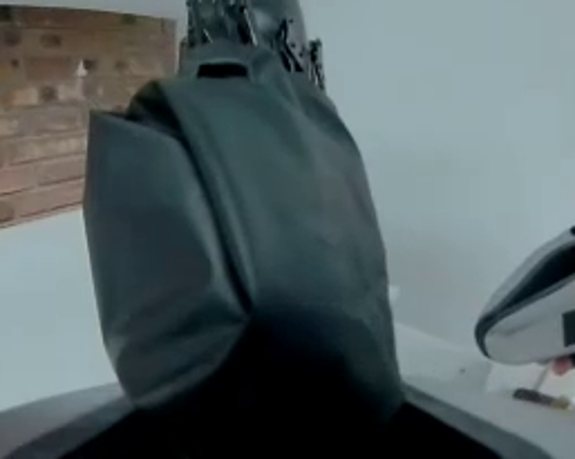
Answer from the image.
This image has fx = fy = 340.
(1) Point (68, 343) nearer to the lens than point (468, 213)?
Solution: yes
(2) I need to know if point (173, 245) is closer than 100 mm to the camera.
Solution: yes
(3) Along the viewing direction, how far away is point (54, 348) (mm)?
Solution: It's about 395 mm away.
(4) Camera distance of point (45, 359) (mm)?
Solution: It's 374 mm away.
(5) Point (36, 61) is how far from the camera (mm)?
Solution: It's roughly 578 mm from the lens.
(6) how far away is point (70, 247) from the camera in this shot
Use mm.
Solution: 669 mm or so.
